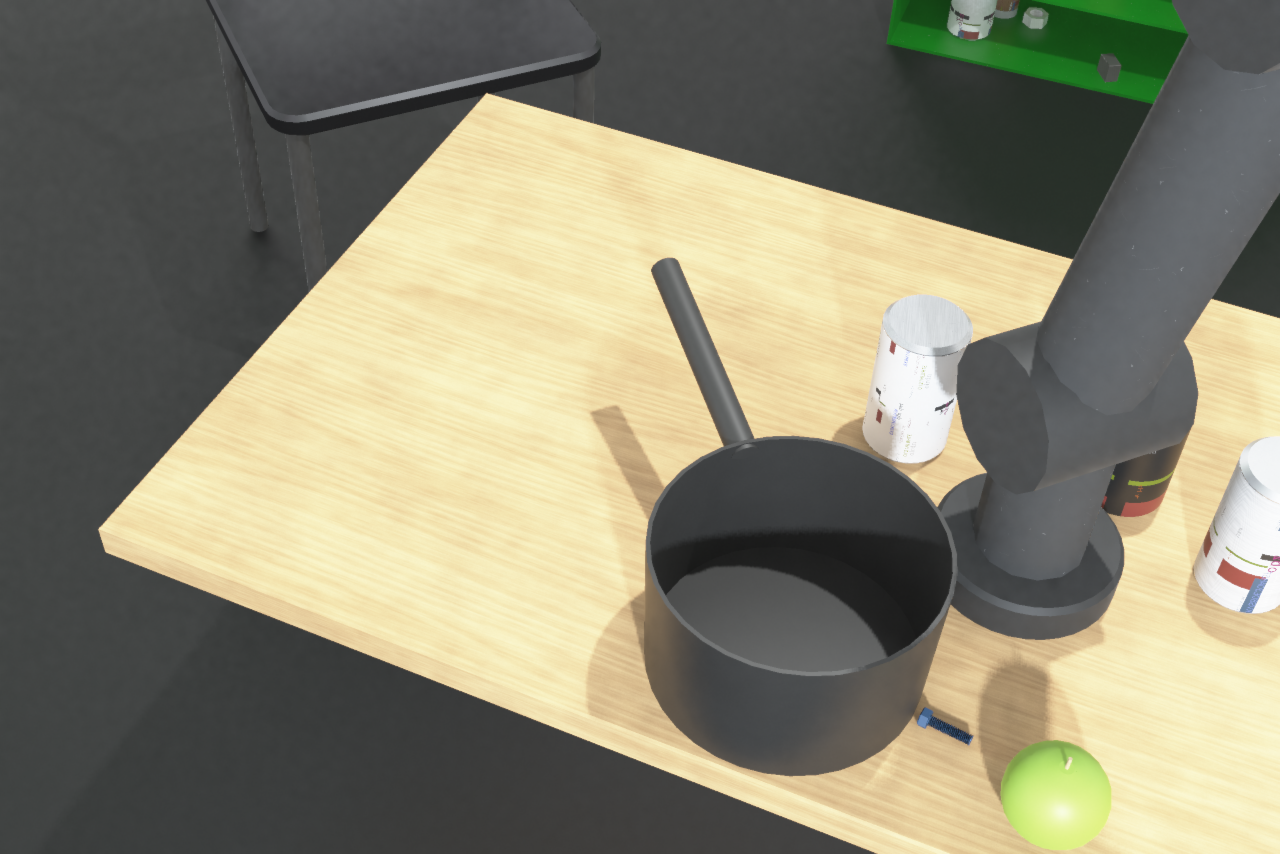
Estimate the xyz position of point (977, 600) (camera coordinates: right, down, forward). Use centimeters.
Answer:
(23.4, 12.1, 113.1)

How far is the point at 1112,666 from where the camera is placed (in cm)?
112.9

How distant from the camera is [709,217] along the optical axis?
146.2 cm

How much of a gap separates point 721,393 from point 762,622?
163 mm

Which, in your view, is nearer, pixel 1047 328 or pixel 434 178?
pixel 1047 328

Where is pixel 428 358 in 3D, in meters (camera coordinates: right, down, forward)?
(-0.172, -0.056, 1.322)

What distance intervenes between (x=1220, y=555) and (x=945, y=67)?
1904 millimetres

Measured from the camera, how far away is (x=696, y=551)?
116.0 cm

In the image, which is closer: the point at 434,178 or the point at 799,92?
the point at 434,178

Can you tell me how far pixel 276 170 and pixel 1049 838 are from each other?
1.948 m

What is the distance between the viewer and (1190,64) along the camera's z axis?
0.816 meters

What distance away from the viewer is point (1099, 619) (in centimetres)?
115.7

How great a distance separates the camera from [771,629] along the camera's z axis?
1.136 m

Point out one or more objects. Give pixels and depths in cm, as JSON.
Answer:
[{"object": "can", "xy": [915, 378], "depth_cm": 118.8}, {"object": "pot", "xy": [787, 586], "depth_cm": 116.4}]

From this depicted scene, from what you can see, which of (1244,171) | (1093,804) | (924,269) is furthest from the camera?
(924,269)

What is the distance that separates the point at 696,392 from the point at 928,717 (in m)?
0.347

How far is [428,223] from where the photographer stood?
1442 millimetres

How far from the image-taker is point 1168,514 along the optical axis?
1229 millimetres
